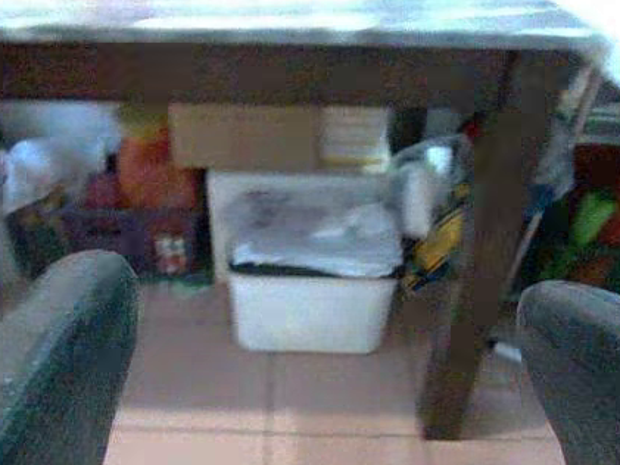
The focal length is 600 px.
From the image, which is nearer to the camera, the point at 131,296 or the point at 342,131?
the point at 131,296

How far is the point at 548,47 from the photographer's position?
610 mm

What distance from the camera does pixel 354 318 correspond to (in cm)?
110.8

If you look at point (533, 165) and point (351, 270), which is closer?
point (533, 165)

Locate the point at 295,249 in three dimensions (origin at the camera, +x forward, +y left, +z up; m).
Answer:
(1.039, 0.026, -0.030)

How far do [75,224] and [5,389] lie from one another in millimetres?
1304

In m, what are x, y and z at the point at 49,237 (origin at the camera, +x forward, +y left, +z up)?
(1.297, 0.575, -0.012)

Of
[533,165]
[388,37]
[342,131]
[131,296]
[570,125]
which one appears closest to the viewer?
[131,296]

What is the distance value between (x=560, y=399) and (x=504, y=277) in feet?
2.486

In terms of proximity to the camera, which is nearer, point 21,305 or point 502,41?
point 21,305

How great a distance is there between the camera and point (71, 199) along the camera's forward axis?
1.307 metres

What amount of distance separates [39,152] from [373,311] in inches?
30.56

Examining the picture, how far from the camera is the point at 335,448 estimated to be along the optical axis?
1011 millimetres

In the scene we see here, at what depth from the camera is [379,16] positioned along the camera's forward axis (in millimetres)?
617

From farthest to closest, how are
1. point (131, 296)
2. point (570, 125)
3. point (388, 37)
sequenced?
point (570, 125), point (388, 37), point (131, 296)

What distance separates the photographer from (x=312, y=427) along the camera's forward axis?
104.2 cm

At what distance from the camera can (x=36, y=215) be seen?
49.75 inches

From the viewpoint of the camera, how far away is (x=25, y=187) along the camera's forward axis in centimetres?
122.7

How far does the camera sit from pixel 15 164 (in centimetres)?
121.6

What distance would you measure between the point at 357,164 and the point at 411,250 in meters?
0.214

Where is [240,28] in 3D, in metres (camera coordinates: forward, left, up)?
(0.588, 0.068, 0.199)

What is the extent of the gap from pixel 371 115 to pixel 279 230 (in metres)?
0.318

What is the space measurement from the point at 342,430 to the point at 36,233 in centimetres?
78.3
